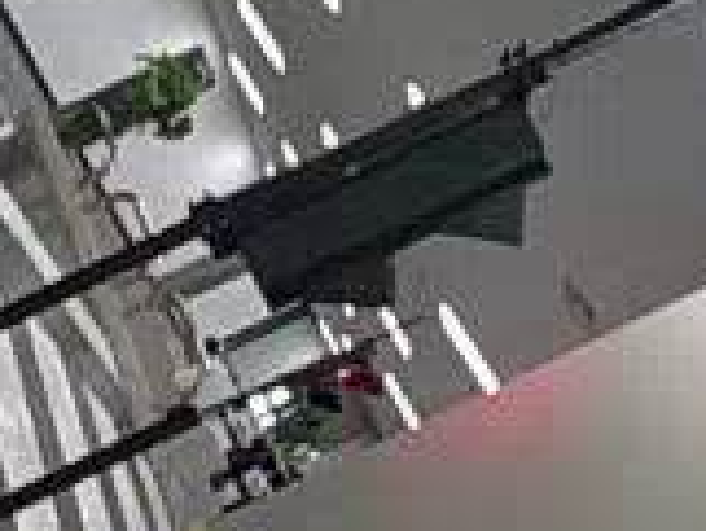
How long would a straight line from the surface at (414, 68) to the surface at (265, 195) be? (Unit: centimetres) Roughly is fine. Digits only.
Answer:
372
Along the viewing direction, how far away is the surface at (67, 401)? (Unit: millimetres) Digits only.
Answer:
5415
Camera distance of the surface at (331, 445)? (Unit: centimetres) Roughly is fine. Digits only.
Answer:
914
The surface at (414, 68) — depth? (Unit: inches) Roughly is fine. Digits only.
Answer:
223
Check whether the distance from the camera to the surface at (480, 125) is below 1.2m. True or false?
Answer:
false
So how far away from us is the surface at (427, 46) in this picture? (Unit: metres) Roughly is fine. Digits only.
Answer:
5.31
